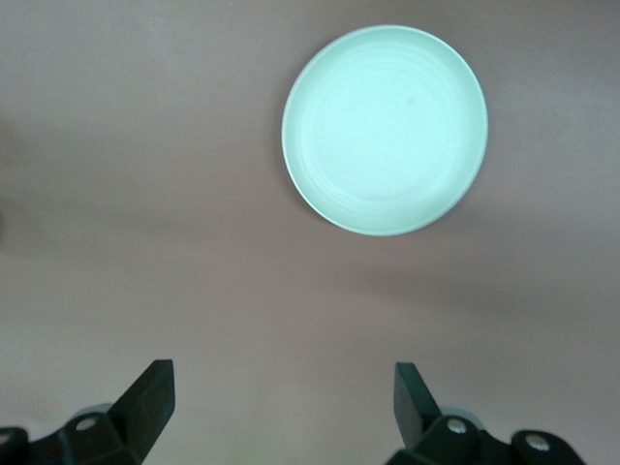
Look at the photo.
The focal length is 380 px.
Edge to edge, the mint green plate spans 23 centimetres.
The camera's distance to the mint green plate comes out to 43 centimetres.
